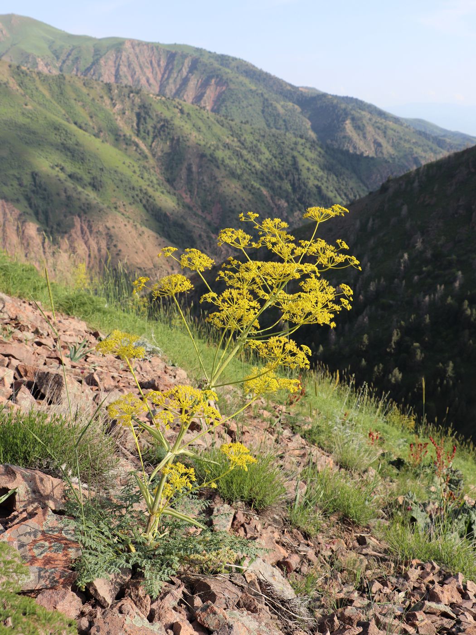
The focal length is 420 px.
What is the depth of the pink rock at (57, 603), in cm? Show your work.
Edges: (39, 592), (82, 607)
Physical size ≈ 19.2 cm
Apparent size = √((82 - 39)² + (607 - 592)²) = 46 px
Distance from the camera = focal length × physical size / apparent size = 420 × 19.2 / 46 = 175.3 cm
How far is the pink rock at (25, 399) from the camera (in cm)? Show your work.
Edges: (16, 390), (33, 407)
Physical size ≈ 17.8 cm
Apparent size = √((33 - 16)² + (407 - 390)²) = 24 px
Distance from the camera = focal length × physical size / apparent size = 420 × 17.8 / 24 = 311.5 cm
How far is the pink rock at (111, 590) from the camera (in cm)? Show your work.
Edges: (97, 600), (129, 569)
Physical size ≈ 20.9 cm
Apparent size = √((129 - 97)² + (600 - 569)²) = 45 px
Distance from the camera = focal length × physical size / apparent size = 420 × 20.9 / 45 = 195.1 cm
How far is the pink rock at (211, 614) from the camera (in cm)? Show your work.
Edges: (200, 606), (222, 626)
Physical size ≈ 14.4 cm
Apparent size = √((222 - 200)² + (626 - 606)²) = 30 px
Distance from the camera = focal length × physical size / apparent size = 420 × 14.4 / 30 = 201.6 cm
